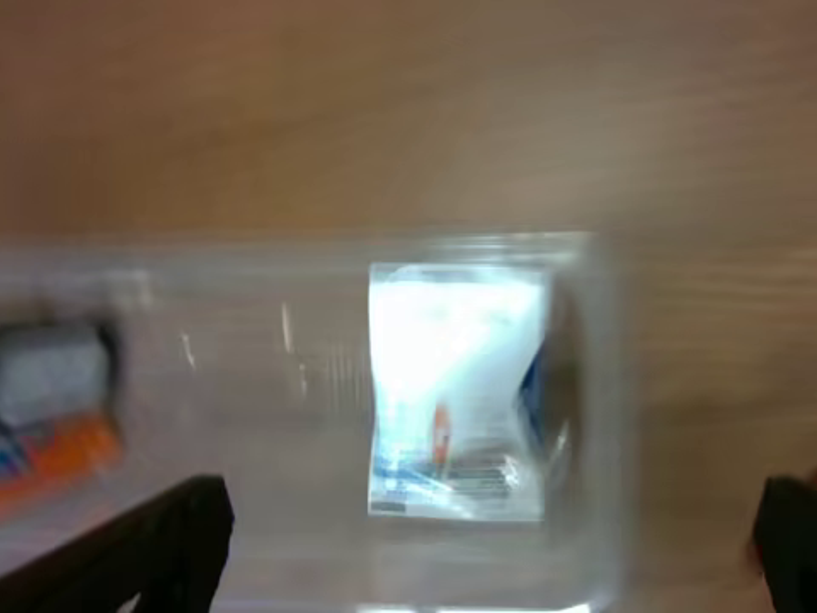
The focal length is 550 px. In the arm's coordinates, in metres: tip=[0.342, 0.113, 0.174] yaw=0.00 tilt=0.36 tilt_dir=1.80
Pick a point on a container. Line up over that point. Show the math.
Container: pixel (245, 402)
Going straight down, the gripper lands at: (517, 346)
Error right in the picture ≈ -0.143 m
Error up in the picture ≈ -0.033 m
Picture right, in the arm's axes = (cos(yaw), sin(yaw)) = (cos(0.00), sin(0.00)) = (1.000, 0.000)
Picture up, in the arm's axes = (-sin(yaw), cos(yaw)) = (0.000, 1.000)
Move = error right × picture right + error up × picture up = -0.143 × (1.000, 0.000) + (-0.033) × (0.000, 1.000) = (-0.143, -0.033) m
Target = tip + move = (0.342, 0.113) + (-0.143, -0.033) = (0.199, 0.080) m
Distance to move = √((-0.143)² + (-0.033)²) = 0.147 m
Already lined up (within 0.02 m)? 0.147 ≥ 0.02, so no
